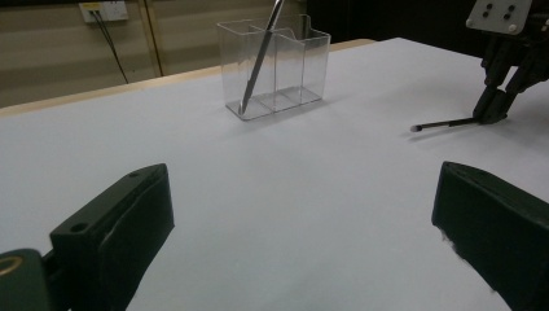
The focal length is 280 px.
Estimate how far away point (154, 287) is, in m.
0.172
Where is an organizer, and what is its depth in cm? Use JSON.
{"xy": [290, 82], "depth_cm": 34.3}
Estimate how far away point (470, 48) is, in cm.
103.6
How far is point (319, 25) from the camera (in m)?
1.451
